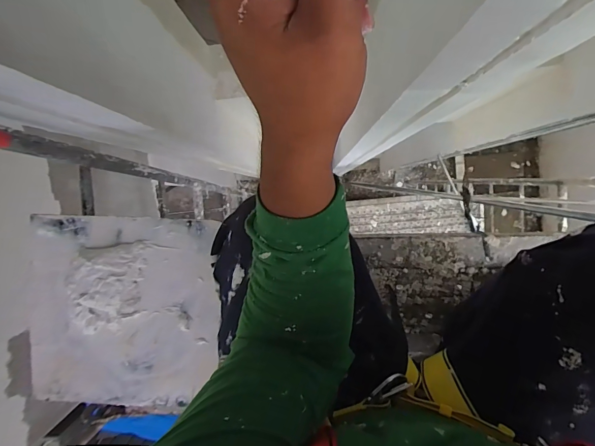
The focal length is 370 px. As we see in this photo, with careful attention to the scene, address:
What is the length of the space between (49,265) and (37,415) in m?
1.012

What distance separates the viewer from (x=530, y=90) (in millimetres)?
1796

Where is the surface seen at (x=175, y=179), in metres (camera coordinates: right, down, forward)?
(-0.446, -0.161, 1.349)

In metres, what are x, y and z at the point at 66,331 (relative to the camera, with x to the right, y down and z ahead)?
(-0.516, 0.243, 0.828)

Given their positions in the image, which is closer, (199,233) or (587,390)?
(587,390)

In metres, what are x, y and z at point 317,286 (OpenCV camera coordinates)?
(0.016, 0.051, 0.292)

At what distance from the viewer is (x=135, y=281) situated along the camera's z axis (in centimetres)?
79.3

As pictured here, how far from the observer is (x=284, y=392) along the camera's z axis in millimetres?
281

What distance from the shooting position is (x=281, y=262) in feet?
0.888

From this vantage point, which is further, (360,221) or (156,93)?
(360,221)

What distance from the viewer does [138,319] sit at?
79.9cm

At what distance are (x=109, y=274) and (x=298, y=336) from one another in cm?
61.3

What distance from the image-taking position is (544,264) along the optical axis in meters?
0.380

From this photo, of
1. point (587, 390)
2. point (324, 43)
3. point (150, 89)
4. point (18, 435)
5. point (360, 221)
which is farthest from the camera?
point (360, 221)

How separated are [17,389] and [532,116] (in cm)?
259.9

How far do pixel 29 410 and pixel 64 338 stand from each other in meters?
0.874

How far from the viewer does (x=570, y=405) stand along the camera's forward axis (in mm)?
351

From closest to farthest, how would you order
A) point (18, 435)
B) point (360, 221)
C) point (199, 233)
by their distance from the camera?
point (199, 233) → point (18, 435) → point (360, 221)

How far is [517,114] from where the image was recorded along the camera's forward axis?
1.965 metres

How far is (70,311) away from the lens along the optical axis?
0.805 m

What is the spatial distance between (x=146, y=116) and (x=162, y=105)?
0.258ft

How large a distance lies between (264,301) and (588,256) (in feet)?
1.018

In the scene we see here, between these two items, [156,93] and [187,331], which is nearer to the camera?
[187,331]
